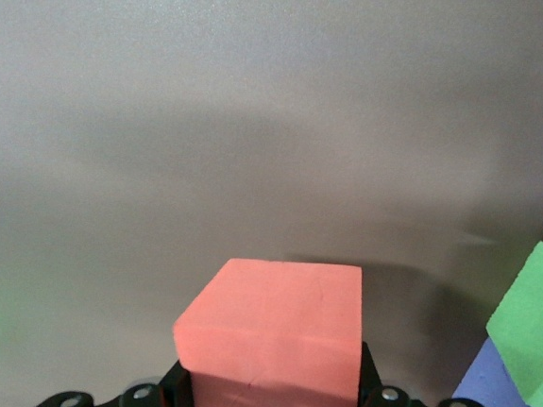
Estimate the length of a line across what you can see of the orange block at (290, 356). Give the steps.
True size ≈ 6.2 cm
Endpoints: (178, 356), (360, 356)
Size in pixels = 360 - 178 = 182 px
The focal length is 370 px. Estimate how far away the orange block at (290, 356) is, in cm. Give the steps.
Distance from the camera = focal length × true size / size in pixels = 370 × 6.2 / 182 = 12.6 cm
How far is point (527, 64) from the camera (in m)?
0.17
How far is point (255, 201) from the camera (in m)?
0.21
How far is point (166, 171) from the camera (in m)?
0.21
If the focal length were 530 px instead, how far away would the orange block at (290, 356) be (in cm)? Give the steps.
Distance from the camera = focal length × true size / size in pixels = 530 × 6.2 / 182 = 18.1 cm
